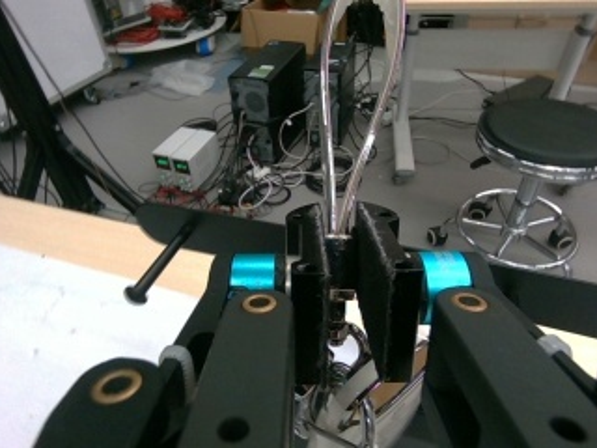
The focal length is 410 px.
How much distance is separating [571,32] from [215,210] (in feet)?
4.61

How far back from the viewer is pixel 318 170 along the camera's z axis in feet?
4.97

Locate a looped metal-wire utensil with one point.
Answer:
(347, 112)

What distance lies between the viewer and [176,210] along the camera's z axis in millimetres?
171

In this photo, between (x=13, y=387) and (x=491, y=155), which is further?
(x=491, y=155)

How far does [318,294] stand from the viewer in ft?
0.26

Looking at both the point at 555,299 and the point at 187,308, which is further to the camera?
the point at 187,308

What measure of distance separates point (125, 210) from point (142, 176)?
0.644 ft

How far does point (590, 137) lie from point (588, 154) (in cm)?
7.4

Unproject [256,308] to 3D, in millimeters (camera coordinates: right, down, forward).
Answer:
(-7, 14, 68)

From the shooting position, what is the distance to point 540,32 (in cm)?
146.0

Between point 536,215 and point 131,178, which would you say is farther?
point 131,178

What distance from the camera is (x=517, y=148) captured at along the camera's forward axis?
0.86 m

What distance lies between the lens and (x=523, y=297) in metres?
0.14

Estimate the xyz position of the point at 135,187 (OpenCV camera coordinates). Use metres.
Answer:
(-0.608, -0.136, 1.499)

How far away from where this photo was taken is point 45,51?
178.1 centimetres

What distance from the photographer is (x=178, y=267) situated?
0.41 meters

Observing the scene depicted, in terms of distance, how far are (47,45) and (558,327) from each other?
2.21 metres
